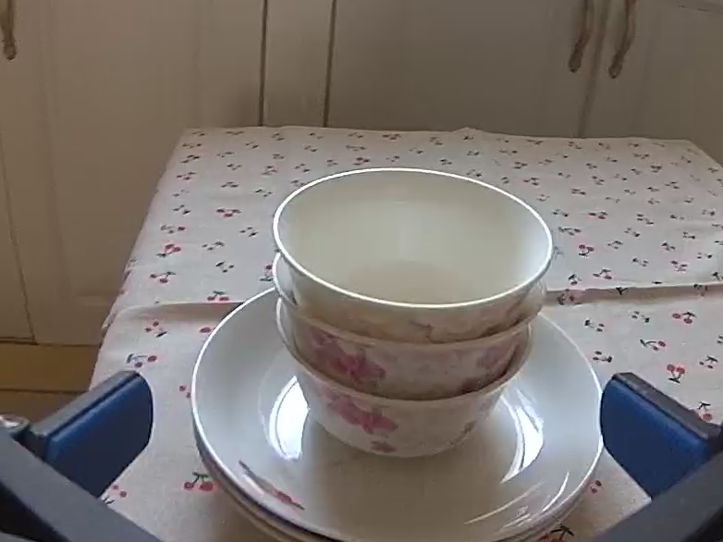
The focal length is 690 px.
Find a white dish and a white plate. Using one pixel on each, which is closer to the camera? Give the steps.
White dish: pixel (402, 255), depth ≈ 31.2 cm
White plate: pixel (525, 464), depth ≈ 27.3 cm
Compare the depths: 27.3 < 31.2
Answer: white plate
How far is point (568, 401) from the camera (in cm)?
29.8
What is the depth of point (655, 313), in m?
0.43
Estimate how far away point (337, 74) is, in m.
0.89
